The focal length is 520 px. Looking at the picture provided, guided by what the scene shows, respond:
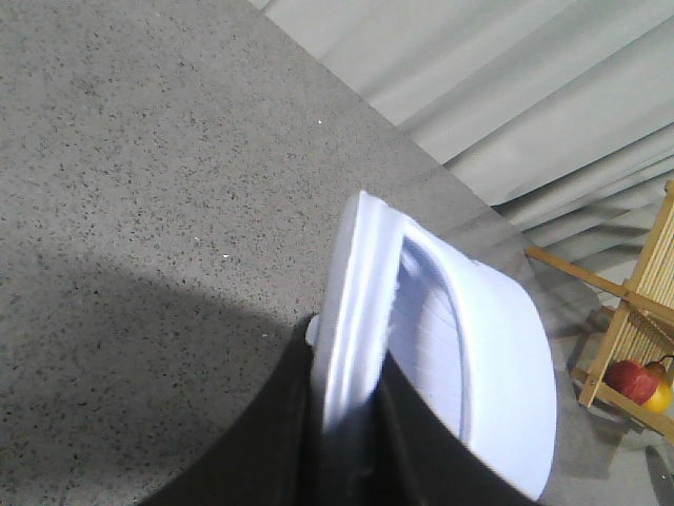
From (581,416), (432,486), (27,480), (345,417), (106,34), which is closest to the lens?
(432,486)

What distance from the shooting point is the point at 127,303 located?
0.29 metres

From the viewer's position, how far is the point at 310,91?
0.56 metres

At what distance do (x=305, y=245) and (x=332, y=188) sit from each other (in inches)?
3.77

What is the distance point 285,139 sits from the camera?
0.49 meters

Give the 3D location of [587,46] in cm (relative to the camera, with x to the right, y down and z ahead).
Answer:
(31.1, -23.0, 65.4)

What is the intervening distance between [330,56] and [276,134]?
193 mm

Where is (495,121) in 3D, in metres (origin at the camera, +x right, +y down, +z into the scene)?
(0.226, -0.157, 0.745)

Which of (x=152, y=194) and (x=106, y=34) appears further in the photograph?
(x=106, y=34)

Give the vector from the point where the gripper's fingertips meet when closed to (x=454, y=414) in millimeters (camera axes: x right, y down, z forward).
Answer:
(37, 25, 49)

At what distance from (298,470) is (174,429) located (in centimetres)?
22.6

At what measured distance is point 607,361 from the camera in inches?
32.58

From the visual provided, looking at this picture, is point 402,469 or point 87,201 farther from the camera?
point 87,201

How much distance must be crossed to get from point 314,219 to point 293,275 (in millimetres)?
75

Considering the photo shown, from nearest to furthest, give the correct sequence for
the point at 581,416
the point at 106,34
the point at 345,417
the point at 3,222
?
the point at 345,417
the point at 3,222
the point at 106,34
the point at 581,416

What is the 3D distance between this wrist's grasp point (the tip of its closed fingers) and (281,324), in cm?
26.7

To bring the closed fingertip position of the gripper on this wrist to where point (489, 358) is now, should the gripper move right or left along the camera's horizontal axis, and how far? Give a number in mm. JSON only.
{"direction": "right", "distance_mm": 42}

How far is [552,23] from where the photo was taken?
0.63 metres

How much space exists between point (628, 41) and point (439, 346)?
634mm

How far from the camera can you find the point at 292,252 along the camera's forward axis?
42.3 cm

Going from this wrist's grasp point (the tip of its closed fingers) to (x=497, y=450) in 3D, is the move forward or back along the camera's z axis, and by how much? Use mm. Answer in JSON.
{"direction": "forward", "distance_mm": 27}

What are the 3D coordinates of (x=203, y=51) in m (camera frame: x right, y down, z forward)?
(-0.113, -0.153, 0.442)

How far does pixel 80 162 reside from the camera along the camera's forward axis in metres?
0.30

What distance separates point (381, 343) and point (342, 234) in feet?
0.08

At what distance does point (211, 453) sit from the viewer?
71mm

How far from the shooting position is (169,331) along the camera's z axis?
0.990ft

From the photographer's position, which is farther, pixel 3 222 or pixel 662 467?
pixel 662 467
